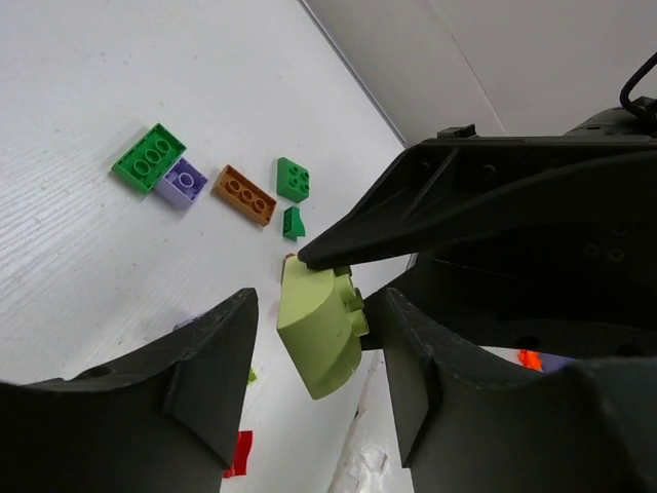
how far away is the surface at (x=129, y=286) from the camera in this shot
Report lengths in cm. 29.9 cm
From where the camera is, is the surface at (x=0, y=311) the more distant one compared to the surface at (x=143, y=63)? no
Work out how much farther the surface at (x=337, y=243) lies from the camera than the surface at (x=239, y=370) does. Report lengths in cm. 2.8 cm
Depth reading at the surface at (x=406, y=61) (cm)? 69.6 cm
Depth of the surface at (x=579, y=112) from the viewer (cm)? 65.5 cm
